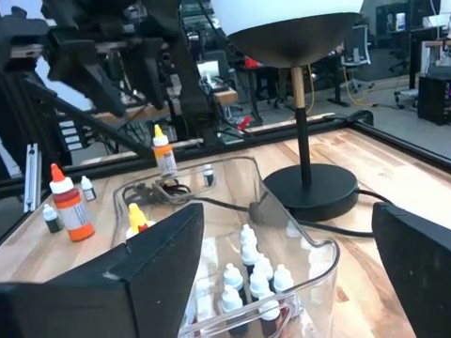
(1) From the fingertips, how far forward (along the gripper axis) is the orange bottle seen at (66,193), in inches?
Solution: 11.9 inches ahead.
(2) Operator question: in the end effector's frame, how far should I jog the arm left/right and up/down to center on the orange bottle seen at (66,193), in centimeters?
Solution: It's 30.2 centimeters to the left and 13.0 centimeters down in the gripper's frame.
